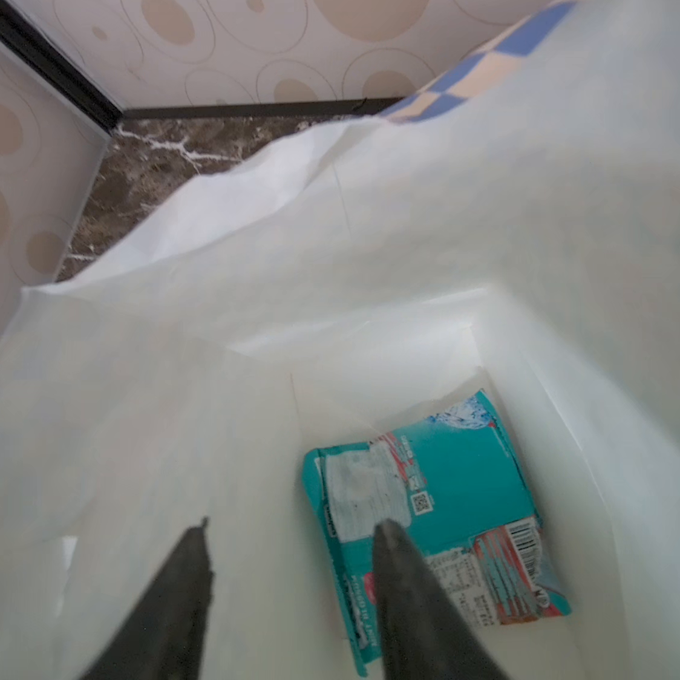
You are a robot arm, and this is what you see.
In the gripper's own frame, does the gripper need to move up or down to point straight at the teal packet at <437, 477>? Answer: Move the gripper down.
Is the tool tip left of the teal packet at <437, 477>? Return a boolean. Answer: true
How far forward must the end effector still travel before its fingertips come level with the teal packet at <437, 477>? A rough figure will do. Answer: 14 centimetres from the fingertips.
